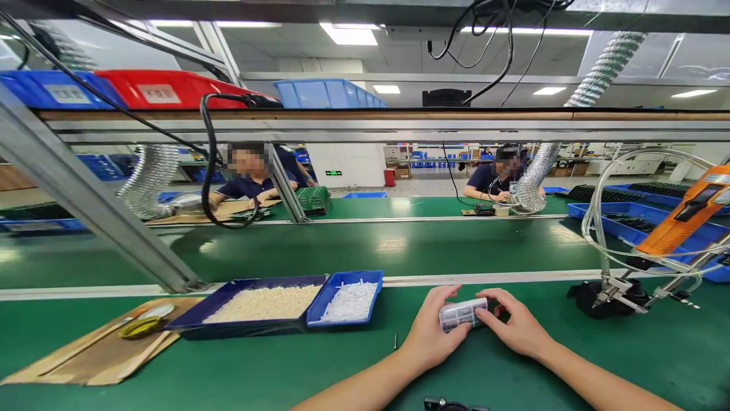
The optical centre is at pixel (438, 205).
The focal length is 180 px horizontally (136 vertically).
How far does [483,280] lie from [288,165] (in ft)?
7.324

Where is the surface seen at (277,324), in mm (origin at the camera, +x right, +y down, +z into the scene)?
(-299, 292, 331)

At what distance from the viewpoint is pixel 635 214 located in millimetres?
914

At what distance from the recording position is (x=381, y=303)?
42.4 cm

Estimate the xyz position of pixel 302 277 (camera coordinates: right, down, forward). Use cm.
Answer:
(-33.8, 23.8, 44.4)

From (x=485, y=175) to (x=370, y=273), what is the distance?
3.663 feet

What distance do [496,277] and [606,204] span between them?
802mm

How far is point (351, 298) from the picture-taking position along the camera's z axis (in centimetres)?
41.5

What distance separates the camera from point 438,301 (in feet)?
1.028

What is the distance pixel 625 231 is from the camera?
0.688 m

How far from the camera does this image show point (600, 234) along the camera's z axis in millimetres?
343

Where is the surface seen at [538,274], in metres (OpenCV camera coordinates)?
(0.269, 0.247, 0.480)

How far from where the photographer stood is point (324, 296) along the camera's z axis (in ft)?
1.290

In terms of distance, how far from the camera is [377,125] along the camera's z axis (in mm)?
306

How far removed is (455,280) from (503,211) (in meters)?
0.580

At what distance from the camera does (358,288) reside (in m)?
0.440
